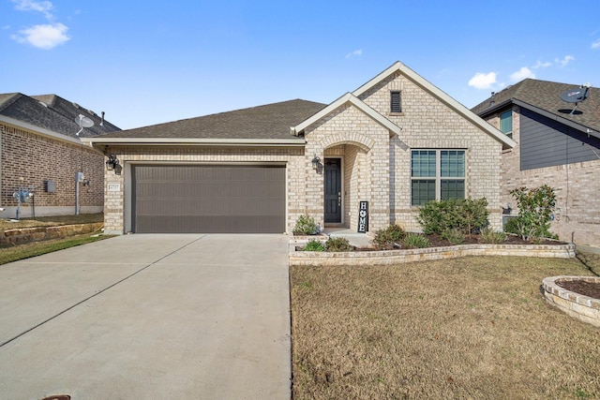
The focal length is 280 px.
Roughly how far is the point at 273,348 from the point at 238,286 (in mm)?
1915

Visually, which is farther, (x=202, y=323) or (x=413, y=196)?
(x=413, y=196)

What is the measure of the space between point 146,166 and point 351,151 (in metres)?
7.36

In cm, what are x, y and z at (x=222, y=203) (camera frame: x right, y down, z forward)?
(-275, 13, 995)

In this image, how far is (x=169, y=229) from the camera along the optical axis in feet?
32.4

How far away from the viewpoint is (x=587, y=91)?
1014 centimetres

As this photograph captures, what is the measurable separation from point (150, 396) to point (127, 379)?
0.36 meters

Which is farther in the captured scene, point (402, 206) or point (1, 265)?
point (402, 206)

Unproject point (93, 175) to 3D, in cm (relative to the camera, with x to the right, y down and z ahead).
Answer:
(-1051, -124, 1423)

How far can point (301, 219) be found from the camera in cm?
862

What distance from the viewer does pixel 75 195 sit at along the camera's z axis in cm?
1311

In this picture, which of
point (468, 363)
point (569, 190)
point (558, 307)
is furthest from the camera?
point (569, 190)

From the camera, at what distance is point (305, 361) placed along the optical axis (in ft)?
8.34

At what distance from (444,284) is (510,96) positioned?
42.1 ft

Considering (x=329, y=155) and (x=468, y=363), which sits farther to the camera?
(x=329, y=155)

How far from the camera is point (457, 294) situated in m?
4.36

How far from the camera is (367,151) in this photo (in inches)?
368

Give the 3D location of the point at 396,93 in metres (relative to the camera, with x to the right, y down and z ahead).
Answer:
(3.54, -3.93, 10.30)

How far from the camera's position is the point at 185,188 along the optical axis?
9.91 meters

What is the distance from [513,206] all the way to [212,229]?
41.3 feet

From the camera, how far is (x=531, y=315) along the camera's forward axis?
3645mm

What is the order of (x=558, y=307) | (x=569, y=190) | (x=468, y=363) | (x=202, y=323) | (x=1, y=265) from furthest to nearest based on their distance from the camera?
(x=569, y=190), (x=1, y=265), (x=558, y=307), (x=202, y=323), (x=468, y=363)

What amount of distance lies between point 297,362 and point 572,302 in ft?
12.4
